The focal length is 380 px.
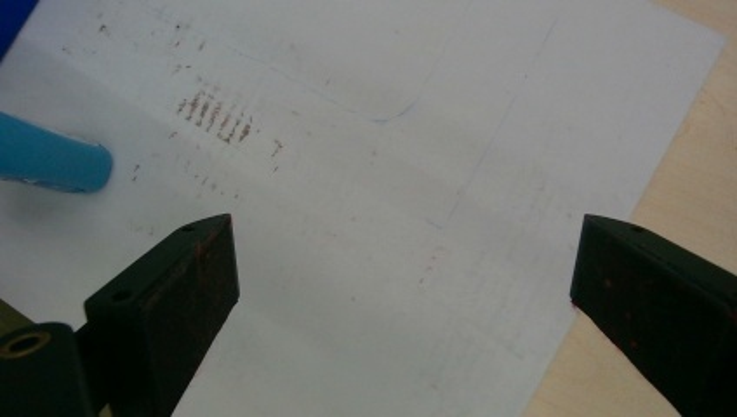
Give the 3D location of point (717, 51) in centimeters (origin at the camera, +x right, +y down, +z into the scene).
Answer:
(34.3, -15.4, 37.0)

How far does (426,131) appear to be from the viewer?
1.256 ft

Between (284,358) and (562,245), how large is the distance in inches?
11.46

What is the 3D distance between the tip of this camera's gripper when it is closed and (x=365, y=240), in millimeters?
265

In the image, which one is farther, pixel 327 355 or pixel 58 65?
pixel 58 65

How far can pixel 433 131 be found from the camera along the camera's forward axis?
1.255ft

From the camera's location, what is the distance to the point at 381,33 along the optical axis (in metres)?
0.397

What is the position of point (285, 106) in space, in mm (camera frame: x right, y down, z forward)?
(-86, -106, 396)

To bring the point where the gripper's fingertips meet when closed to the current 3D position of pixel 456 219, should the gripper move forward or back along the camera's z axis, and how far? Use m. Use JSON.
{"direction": "forward", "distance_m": 0.259}

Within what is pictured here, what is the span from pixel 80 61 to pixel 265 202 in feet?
0.881

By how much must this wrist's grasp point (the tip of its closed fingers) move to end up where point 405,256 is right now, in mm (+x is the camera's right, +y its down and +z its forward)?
(29, 41, 259)

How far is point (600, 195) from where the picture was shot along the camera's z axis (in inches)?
14.29

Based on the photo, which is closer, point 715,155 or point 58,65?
point 715,155

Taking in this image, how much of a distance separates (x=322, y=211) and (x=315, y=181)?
1.23 inches

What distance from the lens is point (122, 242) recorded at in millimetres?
392

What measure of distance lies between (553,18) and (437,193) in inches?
8.63

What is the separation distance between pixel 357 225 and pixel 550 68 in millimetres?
251

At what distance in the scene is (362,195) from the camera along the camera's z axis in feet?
1.249

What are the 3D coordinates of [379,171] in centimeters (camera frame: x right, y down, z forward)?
(1.2, -3.7, 38.2)

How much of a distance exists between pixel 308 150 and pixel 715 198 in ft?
1.293

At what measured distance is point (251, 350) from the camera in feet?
1.224

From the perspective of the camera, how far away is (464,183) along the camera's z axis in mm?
375

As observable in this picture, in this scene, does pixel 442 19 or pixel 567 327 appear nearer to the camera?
pixel 567 327

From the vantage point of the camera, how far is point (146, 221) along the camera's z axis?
1.290ft

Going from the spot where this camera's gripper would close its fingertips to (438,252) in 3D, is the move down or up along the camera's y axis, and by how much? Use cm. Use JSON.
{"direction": "down", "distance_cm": 3.7}
